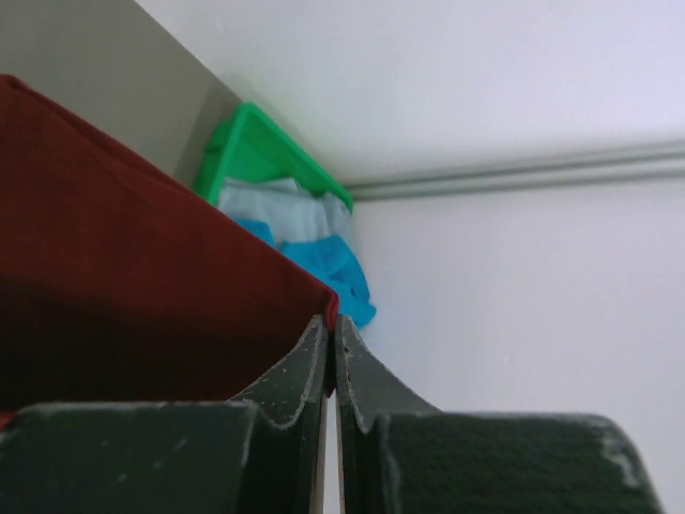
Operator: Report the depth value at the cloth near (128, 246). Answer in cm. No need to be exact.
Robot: 18 cm
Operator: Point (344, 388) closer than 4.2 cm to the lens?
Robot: No
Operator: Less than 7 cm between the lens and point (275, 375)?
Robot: No
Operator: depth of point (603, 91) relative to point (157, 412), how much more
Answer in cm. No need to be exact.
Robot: 38 cm
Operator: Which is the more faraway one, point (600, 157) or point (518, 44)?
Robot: Point (600, 157)
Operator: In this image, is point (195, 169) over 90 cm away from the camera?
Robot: No
